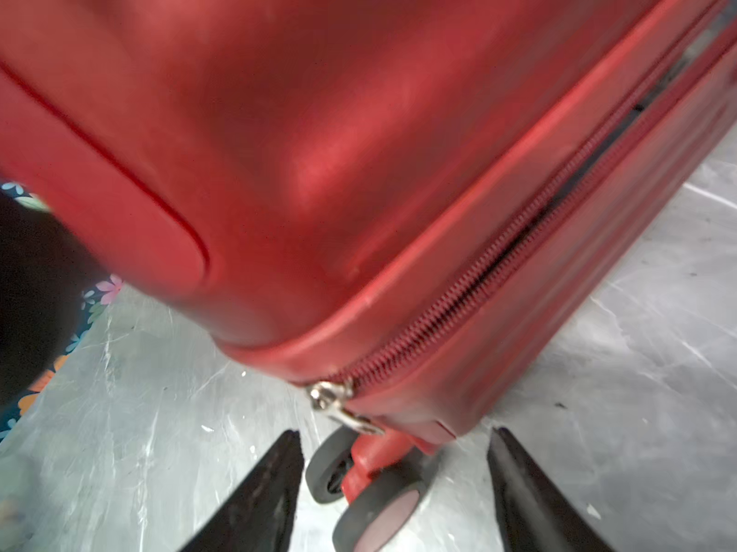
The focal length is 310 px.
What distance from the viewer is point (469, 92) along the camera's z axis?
0.060m

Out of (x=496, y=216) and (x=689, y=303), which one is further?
(x=689, y=303)

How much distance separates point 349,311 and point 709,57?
0.150m

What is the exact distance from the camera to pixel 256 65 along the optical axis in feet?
0.158

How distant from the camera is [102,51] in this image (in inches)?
1.75

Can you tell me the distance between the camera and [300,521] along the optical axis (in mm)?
214

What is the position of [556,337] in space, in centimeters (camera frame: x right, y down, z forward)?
(12.4, 3.8, 19.6)

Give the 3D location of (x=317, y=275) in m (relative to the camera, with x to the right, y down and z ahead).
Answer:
(-0.011, 0.000, 0.068)

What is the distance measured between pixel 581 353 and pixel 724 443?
0.069 meters

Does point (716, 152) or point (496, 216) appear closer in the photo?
point (496, 216)

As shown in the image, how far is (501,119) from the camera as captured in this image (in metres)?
0.067

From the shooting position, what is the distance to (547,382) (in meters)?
0.185

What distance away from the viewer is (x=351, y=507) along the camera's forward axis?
15.0 centimetres

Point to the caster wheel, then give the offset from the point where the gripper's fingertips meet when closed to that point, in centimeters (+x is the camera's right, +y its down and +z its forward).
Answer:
(375, 506), offset (-0.3, 5.4, 5.2)

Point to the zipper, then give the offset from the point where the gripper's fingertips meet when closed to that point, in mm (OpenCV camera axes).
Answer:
(504, 267), offset (33, -50, -8)

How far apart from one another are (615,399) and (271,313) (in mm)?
196

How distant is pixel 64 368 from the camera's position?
1.581 feet

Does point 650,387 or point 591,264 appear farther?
point 650,387

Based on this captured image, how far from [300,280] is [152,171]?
0.099ft
